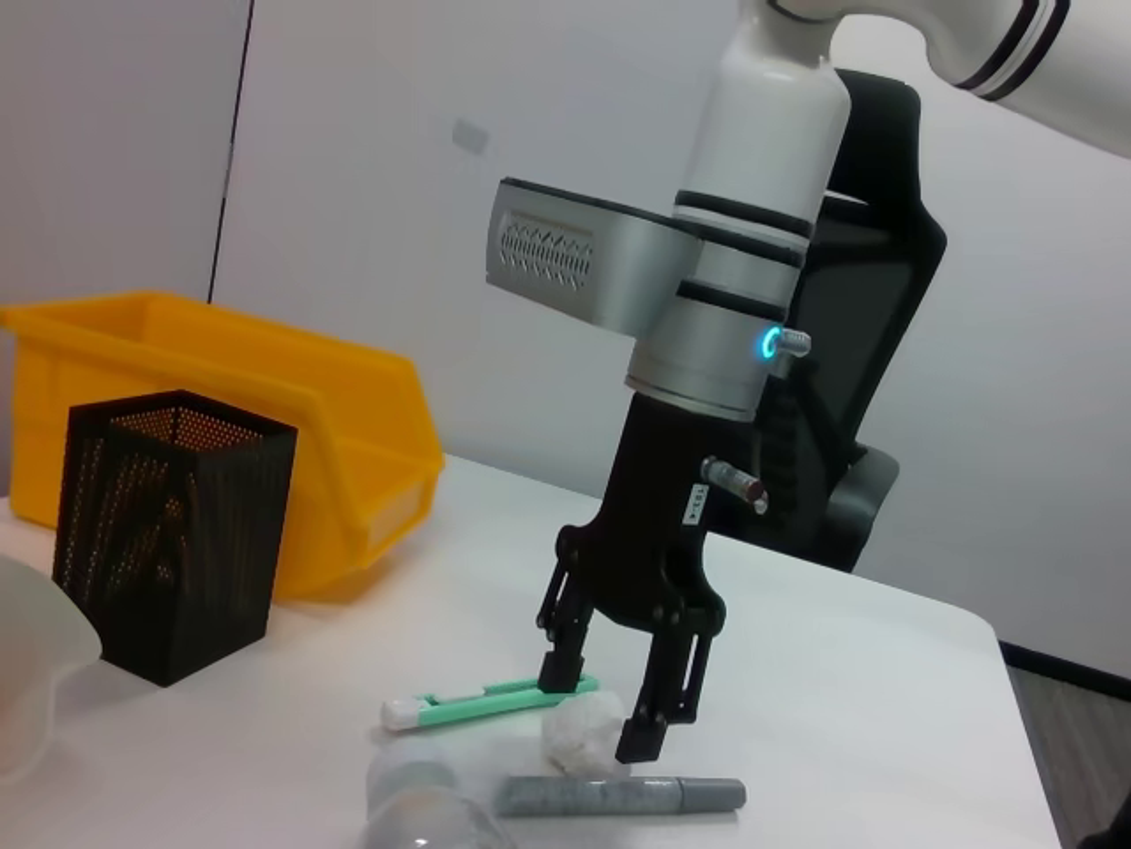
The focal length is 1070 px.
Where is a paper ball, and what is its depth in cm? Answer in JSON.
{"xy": [584, 729], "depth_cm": 46.1}
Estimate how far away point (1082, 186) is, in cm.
222.4
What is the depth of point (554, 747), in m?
0.47
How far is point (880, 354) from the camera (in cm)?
163.9
